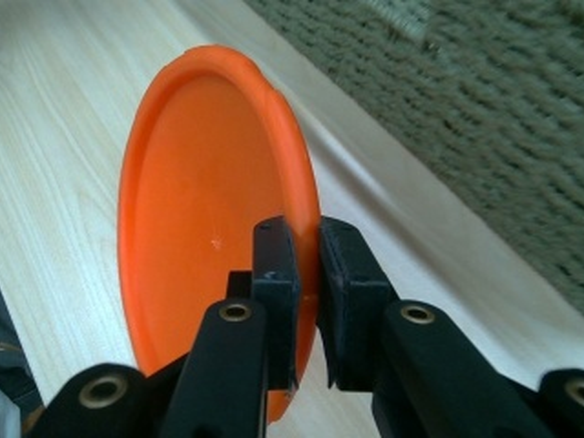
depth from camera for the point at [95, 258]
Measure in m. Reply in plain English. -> It's about 0.234 m away.
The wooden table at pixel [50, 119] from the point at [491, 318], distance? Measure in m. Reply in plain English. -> About 0.314 m apart.
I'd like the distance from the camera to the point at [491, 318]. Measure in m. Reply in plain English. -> The point at [491, 318] sits about 0.204 m away.
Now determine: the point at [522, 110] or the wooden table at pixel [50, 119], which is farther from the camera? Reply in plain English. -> I think the wooden table at pixel [50, 119].
